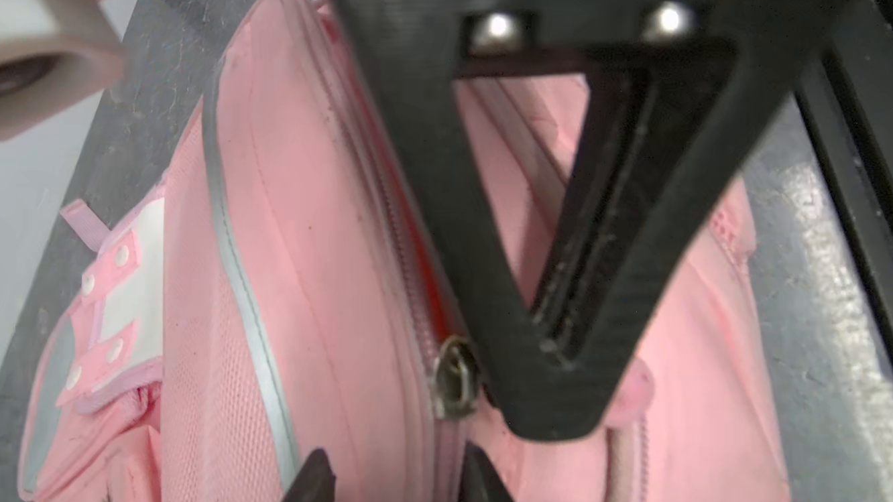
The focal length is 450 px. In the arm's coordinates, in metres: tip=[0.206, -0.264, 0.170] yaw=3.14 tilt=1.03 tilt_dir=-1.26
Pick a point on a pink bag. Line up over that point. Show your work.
Pink bag: at (257, 325)
Going straight down, the gripper lands at: (394, 471)
Error right in the picture ~ -0.038 m
Error up in the picture ~ 0.032 m
Picture right, in the arm's axes = (cos(yaw), sin(yaw)) = (cos(3.14), sin(3.14)) = (-1.000, 0.002)
Picture up, in the arm's axes = (-sin(yaw), cos(yaw)) = (-0.002, -1.000)
Move = error right * picture right + error up * picture up = -0.038 * (-1.000, 0.002) + 0.032 * (-0.002, -1.000) = (0.038, -0.032) m
Goal = tip + move = (0.206, -0.264) + (0.038, -0.032) = (0.244, -0.296) m
Length of the move = sqrt(0.038**2 + (-0.032)**2) = 0.050 m
Lined up before moving (within 0.02 m)? 0.050 >= 0.02, so no
